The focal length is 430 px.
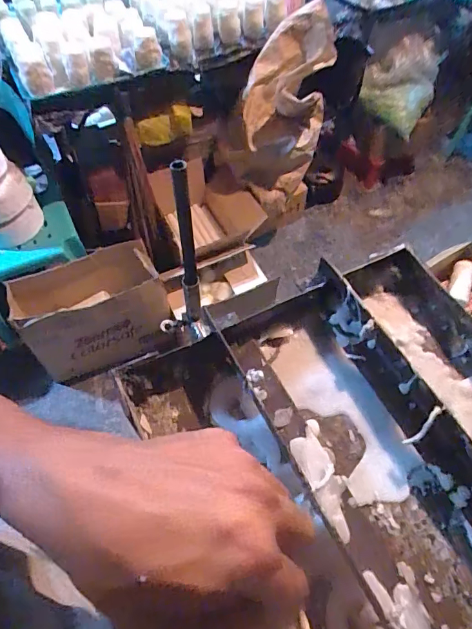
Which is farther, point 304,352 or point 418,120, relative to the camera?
point 418,120

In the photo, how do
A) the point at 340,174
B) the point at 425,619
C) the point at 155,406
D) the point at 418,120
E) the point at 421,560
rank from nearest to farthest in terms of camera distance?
the point at 425,619 < the point at 421,560 < the point at 155,406 < the point at 418,120 < the point at 340,174

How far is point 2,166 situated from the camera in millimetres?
1284

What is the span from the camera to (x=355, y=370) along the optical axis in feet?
1.041

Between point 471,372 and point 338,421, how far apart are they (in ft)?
0.348

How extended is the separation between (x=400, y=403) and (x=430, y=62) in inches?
59.99

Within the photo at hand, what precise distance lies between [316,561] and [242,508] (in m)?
0.108

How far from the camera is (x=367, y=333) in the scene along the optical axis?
318 mm

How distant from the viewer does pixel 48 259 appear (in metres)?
1.410

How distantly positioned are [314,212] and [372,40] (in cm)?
63.4

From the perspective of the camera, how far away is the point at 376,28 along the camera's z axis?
1262 mm

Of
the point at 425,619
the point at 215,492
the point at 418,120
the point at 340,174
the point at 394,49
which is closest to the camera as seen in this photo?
the point at 215,492

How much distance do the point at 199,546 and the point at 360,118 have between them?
5.268ft

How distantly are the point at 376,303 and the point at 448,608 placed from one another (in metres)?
0.208

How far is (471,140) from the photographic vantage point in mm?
1570

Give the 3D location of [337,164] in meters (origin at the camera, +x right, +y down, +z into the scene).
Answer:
(0.401, -0.594, 1.701)

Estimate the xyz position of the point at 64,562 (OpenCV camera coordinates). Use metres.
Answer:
(-0.074, 0.106, 0.185)

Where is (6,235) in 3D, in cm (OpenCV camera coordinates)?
(-76.2, -26.2, 142.8)

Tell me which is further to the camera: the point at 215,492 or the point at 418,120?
the point at 418,120

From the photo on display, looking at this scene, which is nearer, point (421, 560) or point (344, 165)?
point (421, 560)

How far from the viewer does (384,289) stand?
1.169 feet

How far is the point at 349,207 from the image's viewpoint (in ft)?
5.903

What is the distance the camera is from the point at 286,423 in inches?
11.41
